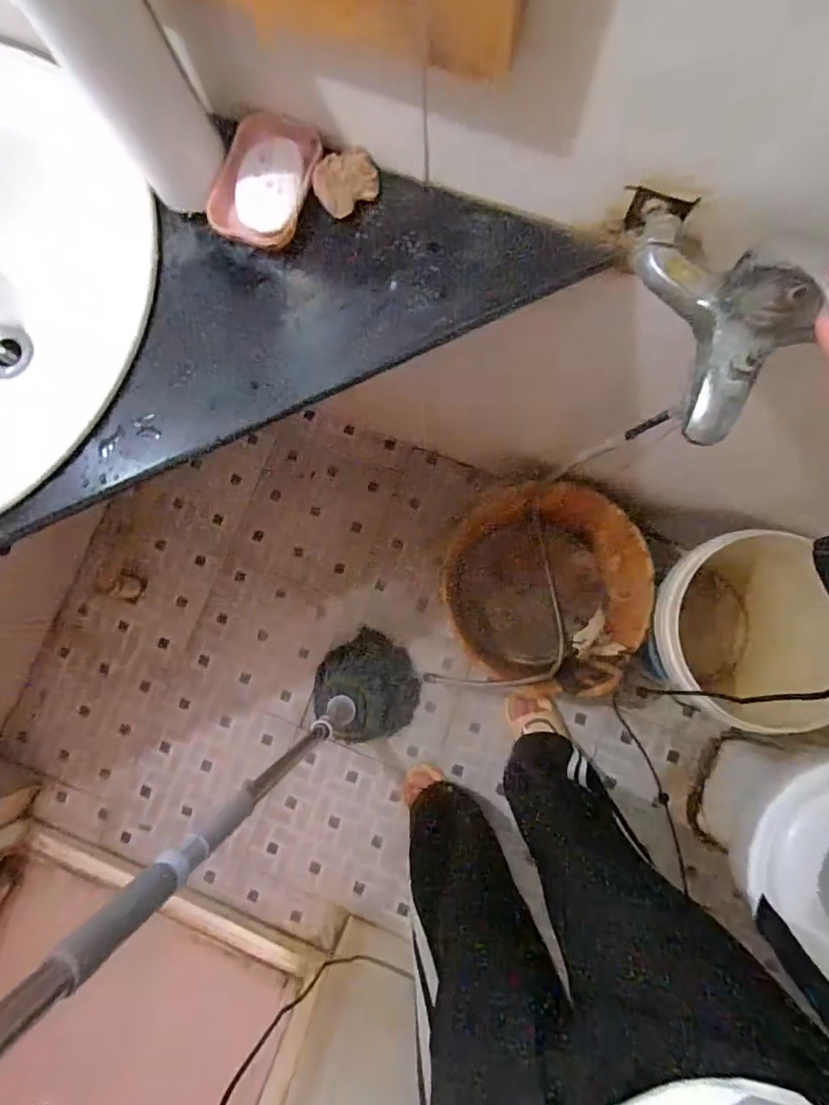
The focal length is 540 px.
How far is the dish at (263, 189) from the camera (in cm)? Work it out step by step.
Edges: (285, 118), (241, 244)
True size ~ 10.8 cm
Size in the image = sqrt((285 - 241)**2 + (244 - 118)**2) = 133 px
Depth = focal length * true size / size in the image = 540 * 10.8 / 133 = 43.8 cm
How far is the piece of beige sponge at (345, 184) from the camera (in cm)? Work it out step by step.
Edges: (316, 197), (375, 163)
True size ~ 5.6 cm
Size in the image = sqrt((375 - 316)**2 + (197 - 163)**2) = 68 px
Depth = focal length * true size / size in the image = 540 * 5.6 / 68 = 44.5 cm
